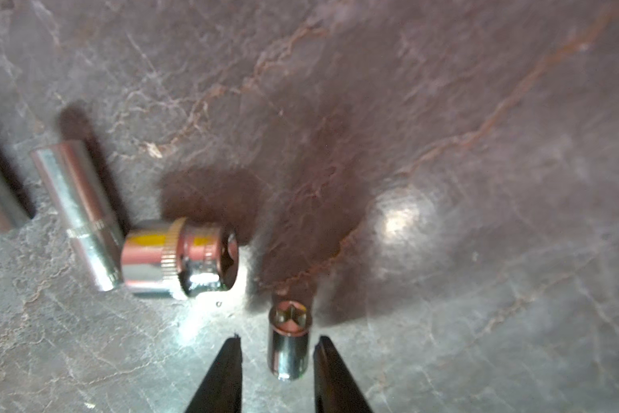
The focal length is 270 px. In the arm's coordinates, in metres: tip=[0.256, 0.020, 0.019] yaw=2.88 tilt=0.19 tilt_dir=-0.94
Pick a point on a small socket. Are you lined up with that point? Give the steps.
Small socket: pixel (289, 345)
Where the gripper would land: (275, 355)
Gap right in the picture ≈ 0.005 m
Gap up in the picture ≈ 0.006 m
Picture right, in the arm's axes = (cos(yaw), sin(yaw)) = (cos(2.88), sin(2.88)) = (-0.966, 0.259)
Picture up, in the arm's axes = (-sin(yaw), cos(yaw)) = (-0.259, -0.966)
Move = gap right · picture right + gap up · picture up = 0.005 · (-0.966, 0.259) + 0.006 · (-0.259, -0.966) = (-0.006, -0.005) m
New position = tip + move = (0.256, 0.020) + (-0.006, -0.005) = (0.250, 0.015) m
Length of the move = √((-0.006)² + (-0.005)²) = 0.008 m
Lined up (within 0.02 m)? 0.008 < 0.02, so yes
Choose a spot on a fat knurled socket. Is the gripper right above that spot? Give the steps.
Fat knurled socket: pixel (181, 258)
Where the gripper would land: (275, 355)
Gap right in the picture ≈ -0.026 m
Gap up in the picture ≈ 0.040 m
Picture right, in the arm's axes = (cos(yaw), sin(yaw)) = (cos(2.88), sin(2.88)) = (-0.966, 0.259)
Picture up, in the arm's axes = (-sin(yaw), cos(yaw)) = (-0.259, -0.966)
Move = gap right · picture right + gap up · picture up = -0.026 · (-0.966, 0.259) + 0.040 · (-0.259, -0.966) = (0.015, -0.045) m
New position = tip + move = (0.256, 0.020) + (0.015, -0.045) = (0.271, -0.025) m
Length of the move = √(0.015² + (-0.045)²) = 0.047 m
Lined up (within 0.02 m)? 0.047 ≥ 0.02, so no
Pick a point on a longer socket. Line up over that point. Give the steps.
Longer socket: pixel (77, 210)
Where the gripper would land: (275, 355)
Gap right in the picture ≈ -0.065 m
Gap up in the picture ≈ 0.048 m
Picture right, in the arm's axes = (cos(yaw), sin(yaw)) = (cos(2.88), sin(2.88)) = (-0.966, 0.259)
Picture up, in the arm's axes = (-sin(yaw), cos(yaw)) = (-0.259, -0.966)
Move = gap right · picture right + gap up · picture up = -0.065 · (-0.966, 0.259) + 0.048 · (-0.259, -0.966) = (0.050, -0.063) m
New position = tip + move = (0.256, 0.020) + (0.050, -0.063) = (0.306, -0.043) m
Length of the move = √(0.050² + (-0.063)²) = 0.080 m
Lined up before moving (within 0.02 m)? 0.080 ≥ 0.02, so no
